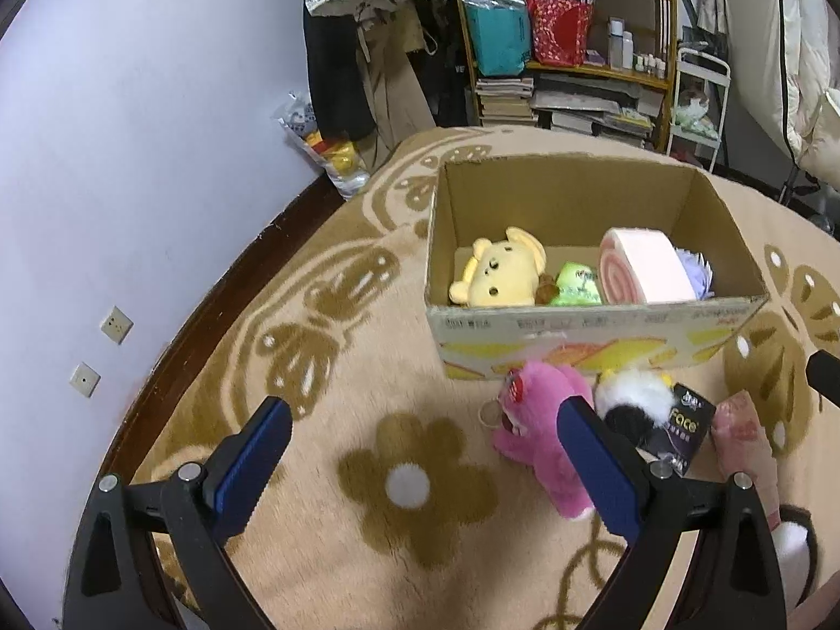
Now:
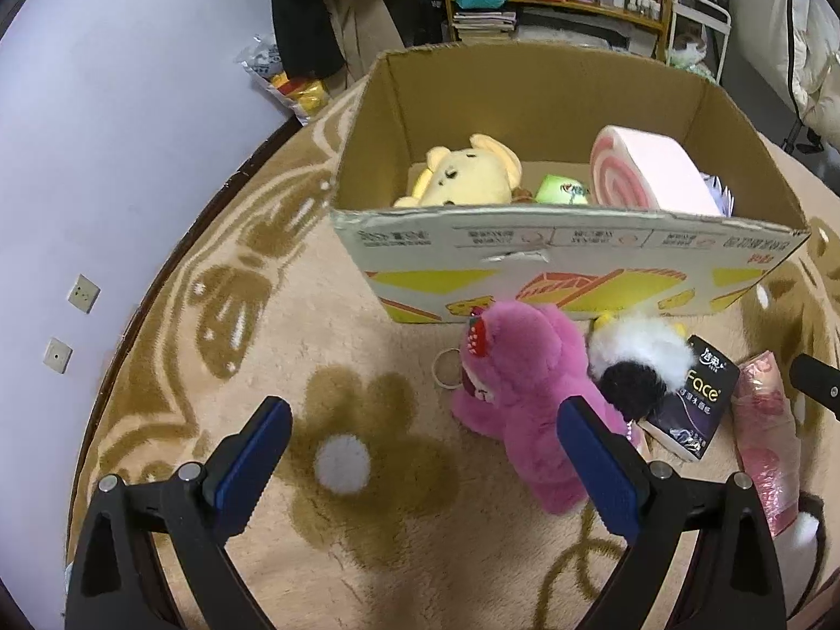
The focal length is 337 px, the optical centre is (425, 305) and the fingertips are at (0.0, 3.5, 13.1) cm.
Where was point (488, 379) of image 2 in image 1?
[523, 418]
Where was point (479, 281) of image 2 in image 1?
[517, 351]
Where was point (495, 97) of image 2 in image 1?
[526, 198]
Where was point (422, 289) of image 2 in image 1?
[476, 356]
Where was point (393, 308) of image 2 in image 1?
[451, 368]
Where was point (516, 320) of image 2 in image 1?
[543, 378]
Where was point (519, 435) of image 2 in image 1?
[545, 459]
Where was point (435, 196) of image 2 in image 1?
[483, 284]
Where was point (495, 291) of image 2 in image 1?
[527, 356]
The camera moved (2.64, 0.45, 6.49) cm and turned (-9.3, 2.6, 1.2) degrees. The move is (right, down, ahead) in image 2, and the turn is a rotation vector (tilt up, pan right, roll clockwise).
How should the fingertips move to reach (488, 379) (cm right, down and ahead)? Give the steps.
Match in image 1: (523, 418)
Lens distortion: too large to triangulate
Depth ≈ 14.9 cm
Right of the camera ≈ 2.9 cm
Down from the camera ≈ 3.4 cm
From the fingertips = (right, down, depth) - fingertips = (2.9, 3.4, 14.9) - (0.0, 3.5, 13.1) = (2.9, -0.1, 1.8) cm
Is that point where the fingertips would close? no
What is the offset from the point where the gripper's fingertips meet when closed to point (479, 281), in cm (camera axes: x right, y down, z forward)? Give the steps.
Match in image 1: (517, 351)
Lens distortion: too large to triangulate
Depth ≈ 15.2 cm
Right of the camera = (x - centre x) × depth / focal length = (479 - 425) × 15.2 / 337 = 2.4 cm
Down from the camera = (y - centre y) × depth / focal length = (281 - 305) × 15.2 / 337 = -1.1 cm
From the fingertips = (right, down, depth) - fingertips = (2.4, -1.1, 15.2) - (0.0, 3.5, 13.1) = (2.4, -4.6, 2.1) cm
Is that point where the fingertips would close? no
